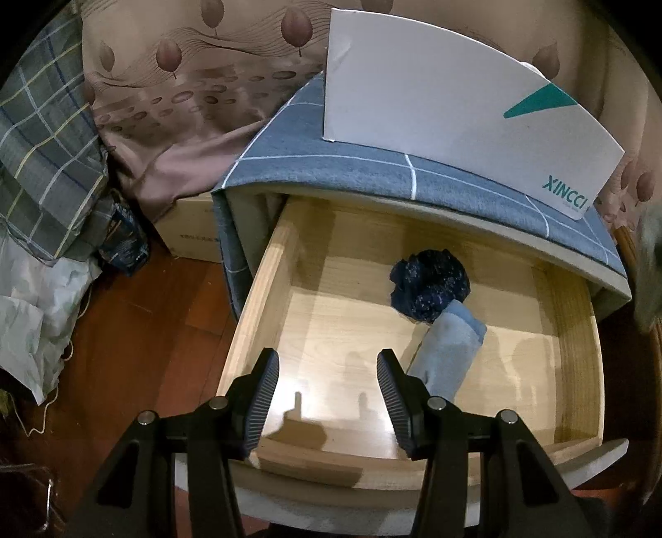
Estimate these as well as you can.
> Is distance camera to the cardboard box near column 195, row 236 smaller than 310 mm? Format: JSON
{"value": false}
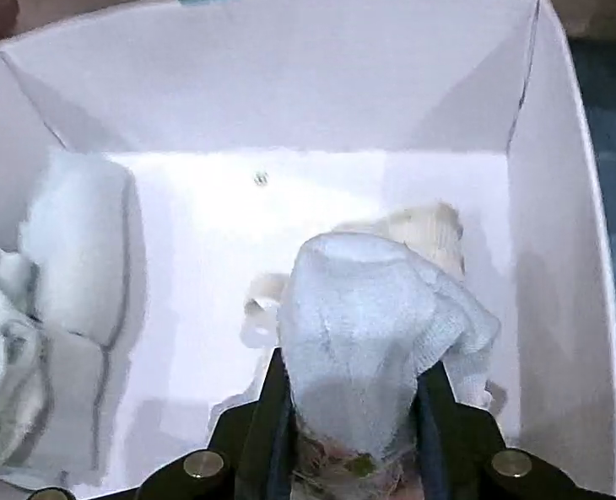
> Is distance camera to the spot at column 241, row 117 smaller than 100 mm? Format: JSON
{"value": false}
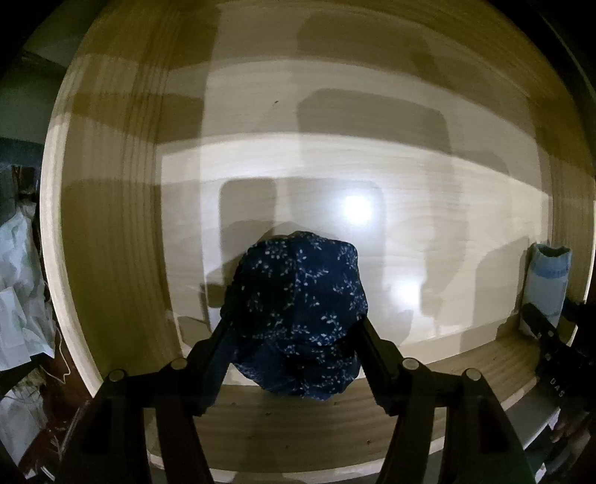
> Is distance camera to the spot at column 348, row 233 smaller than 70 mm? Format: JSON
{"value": false}
